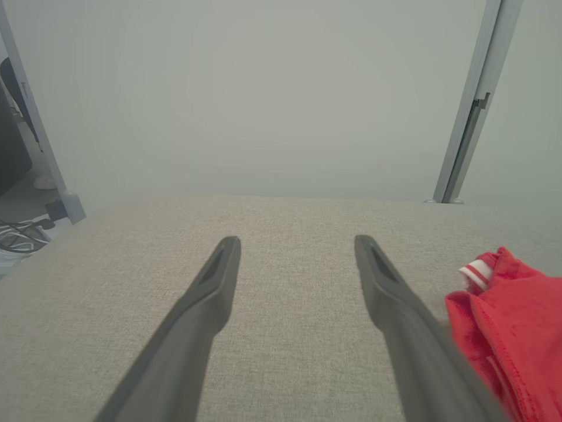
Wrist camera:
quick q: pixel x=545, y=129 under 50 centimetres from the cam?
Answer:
No.
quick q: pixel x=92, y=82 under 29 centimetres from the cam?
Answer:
No.
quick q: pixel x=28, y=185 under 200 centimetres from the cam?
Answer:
Yes.
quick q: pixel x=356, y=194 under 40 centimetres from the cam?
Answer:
No.
